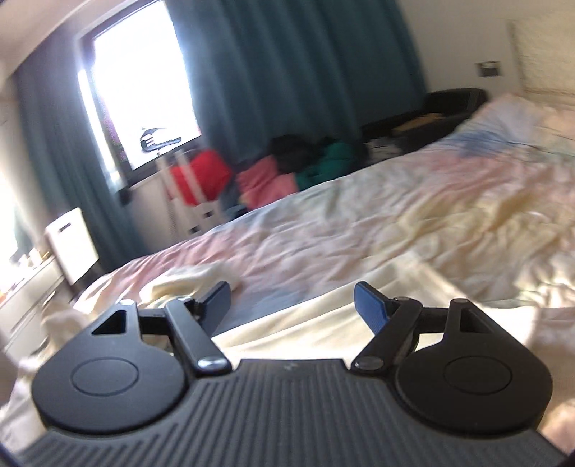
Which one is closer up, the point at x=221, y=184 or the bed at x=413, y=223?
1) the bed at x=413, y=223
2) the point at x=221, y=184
1
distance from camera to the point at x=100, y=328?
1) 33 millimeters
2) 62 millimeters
2
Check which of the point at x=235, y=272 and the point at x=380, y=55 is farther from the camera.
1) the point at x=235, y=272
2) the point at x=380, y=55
2
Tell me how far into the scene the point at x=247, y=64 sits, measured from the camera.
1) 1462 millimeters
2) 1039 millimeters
1
